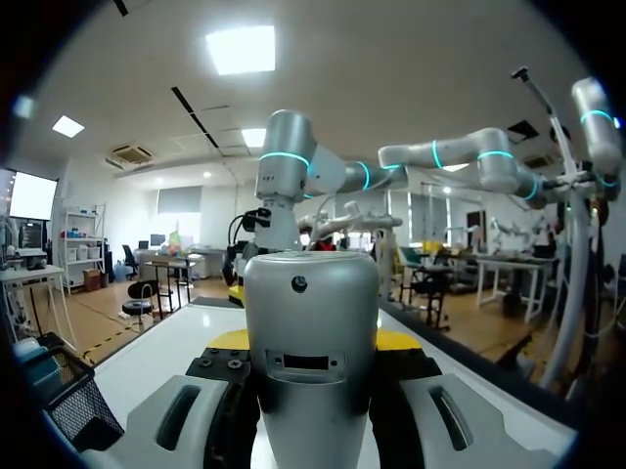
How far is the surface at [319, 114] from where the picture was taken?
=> Somewhere near 2.40 metres.
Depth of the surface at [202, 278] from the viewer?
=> Close to 4.63 metres.
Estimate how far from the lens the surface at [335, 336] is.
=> The camera is 0.06 metres from the surface at [335, 336].
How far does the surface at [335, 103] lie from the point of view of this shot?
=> I'd say 2.12 metres.
